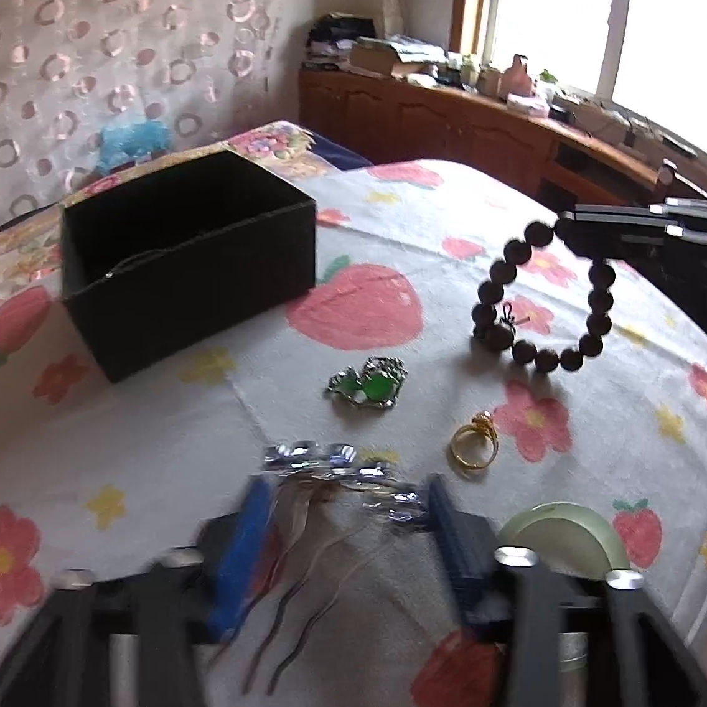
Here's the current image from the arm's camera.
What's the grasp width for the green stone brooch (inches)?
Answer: The green stone brooch: about 1.3 inches.
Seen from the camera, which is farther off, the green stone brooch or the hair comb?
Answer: The more distant is the green stone brooch.
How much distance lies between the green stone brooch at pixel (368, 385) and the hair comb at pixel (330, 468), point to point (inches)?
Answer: Around 1.9 inches.
